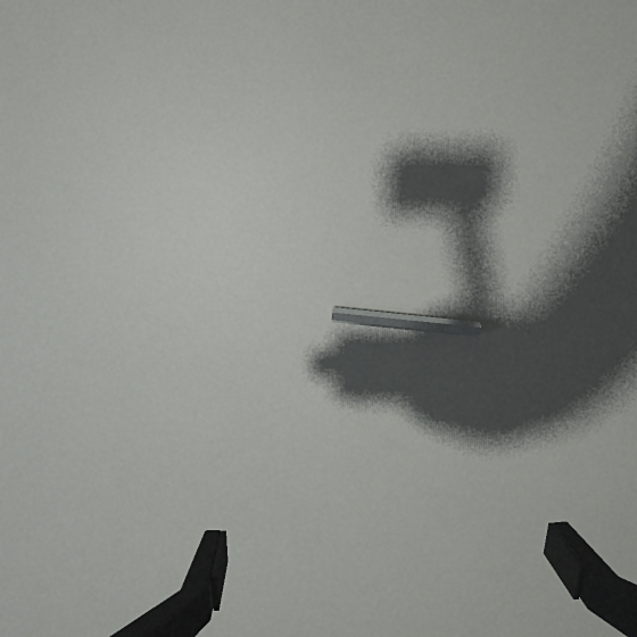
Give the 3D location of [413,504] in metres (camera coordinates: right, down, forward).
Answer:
(0.060, 0.117, 0.296)

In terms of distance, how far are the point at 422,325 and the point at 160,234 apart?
15.0cm

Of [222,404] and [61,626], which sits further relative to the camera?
[61,626]

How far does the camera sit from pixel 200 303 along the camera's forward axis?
0.863 ft

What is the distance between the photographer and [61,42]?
0.231m

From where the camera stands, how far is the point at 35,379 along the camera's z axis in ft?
0.890

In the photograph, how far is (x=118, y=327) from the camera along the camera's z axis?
0.870 ft

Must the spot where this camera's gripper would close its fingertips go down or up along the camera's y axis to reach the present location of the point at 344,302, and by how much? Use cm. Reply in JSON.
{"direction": "up", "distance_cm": 6.5}

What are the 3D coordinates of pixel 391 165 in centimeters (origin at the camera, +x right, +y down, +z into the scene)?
(3.8, -8.0, 24.8)

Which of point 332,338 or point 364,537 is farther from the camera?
point 364,537

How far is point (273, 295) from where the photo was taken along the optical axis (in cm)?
26.3

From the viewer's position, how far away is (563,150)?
0.248 m

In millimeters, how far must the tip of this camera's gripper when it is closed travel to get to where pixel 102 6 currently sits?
263

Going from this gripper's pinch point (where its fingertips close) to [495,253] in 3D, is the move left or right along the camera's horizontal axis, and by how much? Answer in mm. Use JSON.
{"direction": "right", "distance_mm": 80}

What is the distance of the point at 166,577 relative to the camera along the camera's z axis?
30.5 centimetres

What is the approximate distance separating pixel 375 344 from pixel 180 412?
0.121 metres

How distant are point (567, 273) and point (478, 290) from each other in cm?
5.0

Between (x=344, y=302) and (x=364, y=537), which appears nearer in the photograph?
(x=344, y=302)

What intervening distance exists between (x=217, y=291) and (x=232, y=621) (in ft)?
0.731

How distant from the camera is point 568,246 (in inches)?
10.24

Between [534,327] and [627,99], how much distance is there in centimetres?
12.6

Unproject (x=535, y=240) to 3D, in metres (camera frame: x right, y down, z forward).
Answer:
(0.119, -0.043, 0.259)

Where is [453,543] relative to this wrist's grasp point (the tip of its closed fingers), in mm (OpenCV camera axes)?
(69, 89, 186)

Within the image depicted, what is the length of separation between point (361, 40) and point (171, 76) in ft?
0.315

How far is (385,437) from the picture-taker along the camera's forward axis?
285 mm
